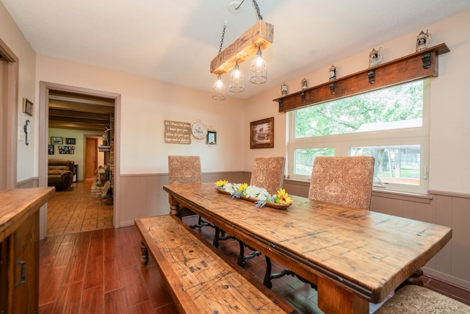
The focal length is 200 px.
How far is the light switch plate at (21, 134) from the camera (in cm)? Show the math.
Endpoints: (21, 127), (21, 141)
True span ≈ 14.8 cm
Span in the image = 141 - 127 = 14 px
Depth = focal length × true span / span in the image = 200 × 14.8 / 14 = 211.4 cm
